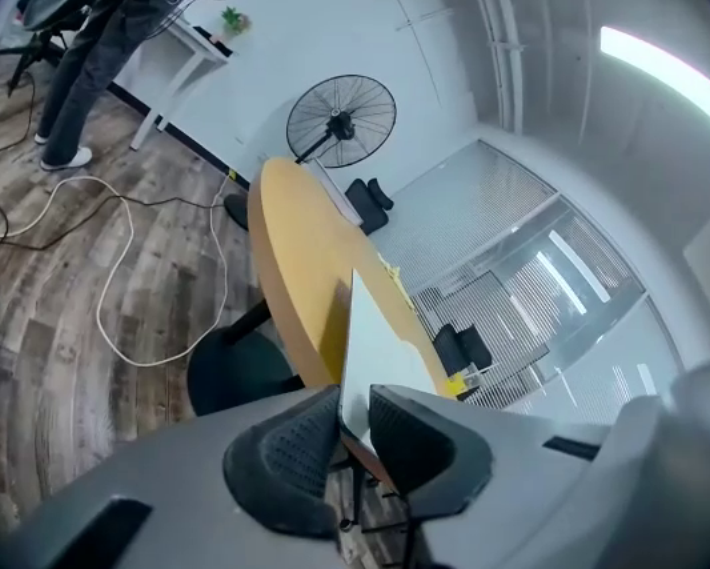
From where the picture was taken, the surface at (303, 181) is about 17 in away.
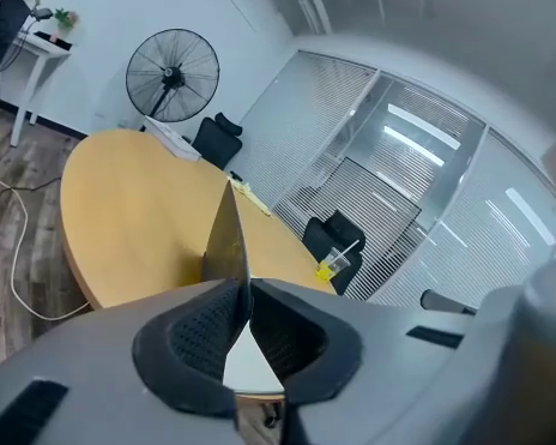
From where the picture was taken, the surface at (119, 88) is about 38 in away.
